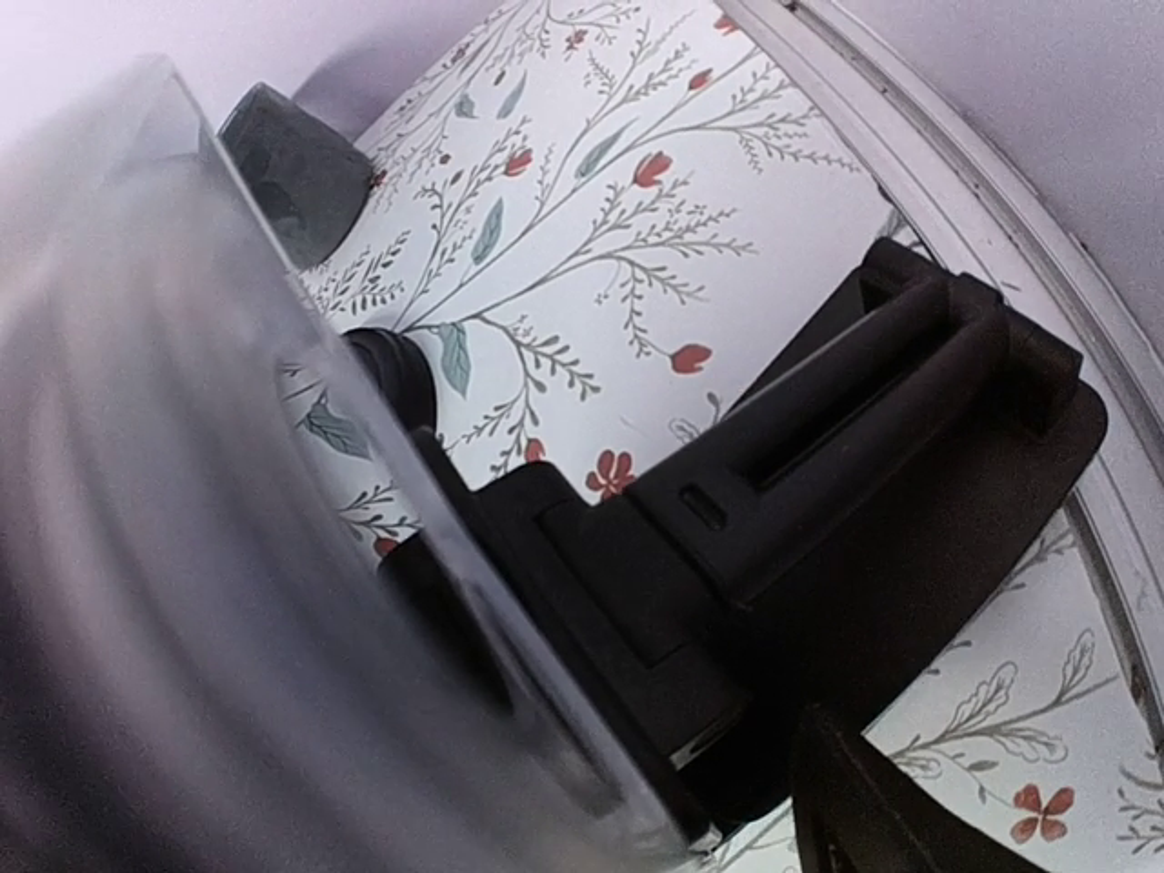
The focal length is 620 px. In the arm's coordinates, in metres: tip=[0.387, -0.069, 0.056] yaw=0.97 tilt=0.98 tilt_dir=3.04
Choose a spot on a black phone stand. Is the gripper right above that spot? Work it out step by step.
Black phone stand: pixel (873, 457)
Where the gripper would land: (722, 720)
Offset right in the image ≈ 0.050 m
Offset up in the image ≈ 0.038 m
Image right, in the arm's axes = (cos(yaw), sin(yaw)) = (cos(0.97), sin(0.97)) = (0.565, 0.825)
Image up, in the arm's axes = (-sin(yaw), cos(yaw)) = (-0.825, 0.565)
Move = offset right × image right + offset up × image up = 0.050 × (0.565, 0.825) + 0.038 × (-0.825, 0.565) = (-0.003, 0.063) m
Goal = tip + move = (0.387, -0.069) + (-0.003, 0.063) = (0.384, -0.006) m
Distance to move = √((-0.003)² + 0.063²) = 0.063 m
Lined up (within 0.02 m)? 0.063 ≥ 0.02, so no
